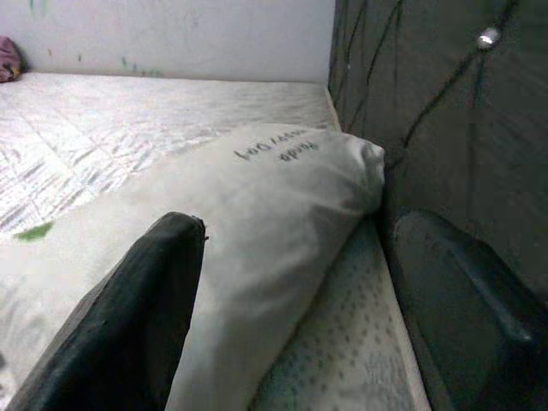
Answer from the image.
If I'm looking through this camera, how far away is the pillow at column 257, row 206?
About 40.1 cm
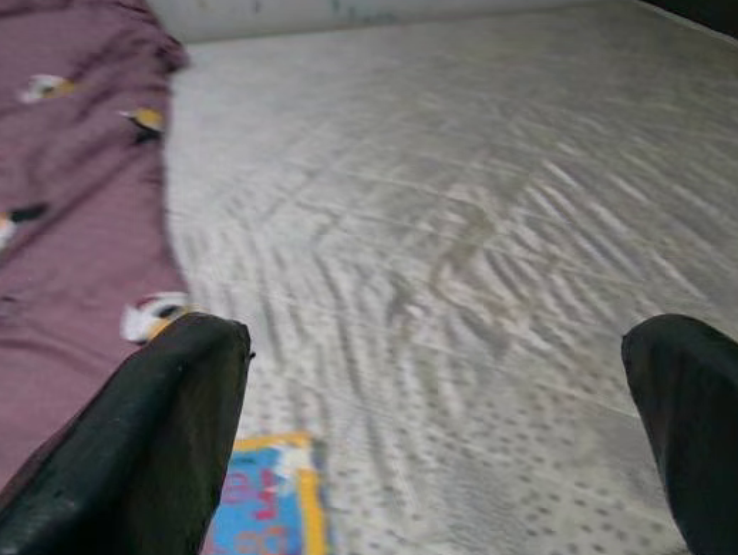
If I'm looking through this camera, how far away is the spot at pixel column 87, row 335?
About 59.5 cm
